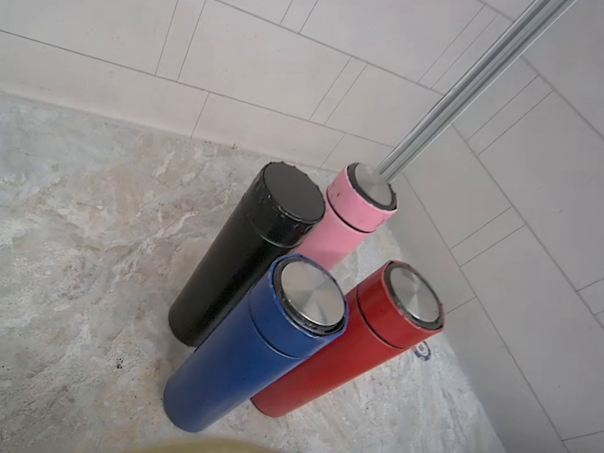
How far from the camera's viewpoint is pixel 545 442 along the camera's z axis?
678 millimetres

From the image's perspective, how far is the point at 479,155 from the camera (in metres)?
0.818

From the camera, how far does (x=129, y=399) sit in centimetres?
34.7

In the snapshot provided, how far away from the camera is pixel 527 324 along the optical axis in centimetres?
72.3

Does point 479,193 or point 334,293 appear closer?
point 334,293

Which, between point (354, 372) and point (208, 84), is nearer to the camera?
point (354, 372)

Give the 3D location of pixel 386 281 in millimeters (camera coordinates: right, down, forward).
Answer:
(61, 43, 328)

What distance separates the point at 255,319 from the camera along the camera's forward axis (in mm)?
260

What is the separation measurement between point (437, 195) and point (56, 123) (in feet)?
2.316

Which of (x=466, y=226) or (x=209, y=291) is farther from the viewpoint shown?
(x=466, y=226)

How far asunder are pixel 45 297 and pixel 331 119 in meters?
0.602

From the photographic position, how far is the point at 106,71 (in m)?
0.548

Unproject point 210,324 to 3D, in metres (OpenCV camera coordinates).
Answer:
(-0.100, 0.100, 0.401)

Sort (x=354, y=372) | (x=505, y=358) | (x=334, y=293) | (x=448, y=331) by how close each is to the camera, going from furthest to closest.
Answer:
(x=448, y=331) > (x=505, y=358) > (x=354, y=372) > (x=334, y=293)

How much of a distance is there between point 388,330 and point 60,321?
0.316m

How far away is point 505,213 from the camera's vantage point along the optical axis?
772 millimetres

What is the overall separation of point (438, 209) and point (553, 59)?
261 millimetres

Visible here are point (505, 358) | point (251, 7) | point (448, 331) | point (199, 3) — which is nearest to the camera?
point (199, 3)

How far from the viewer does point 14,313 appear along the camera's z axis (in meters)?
0.323

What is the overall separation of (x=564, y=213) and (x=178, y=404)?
646mm

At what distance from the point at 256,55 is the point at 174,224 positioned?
0.951 feet

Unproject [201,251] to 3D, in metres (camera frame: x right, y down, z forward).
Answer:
(-0.144, 0.034, 0.525)

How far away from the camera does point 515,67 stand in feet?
2.635
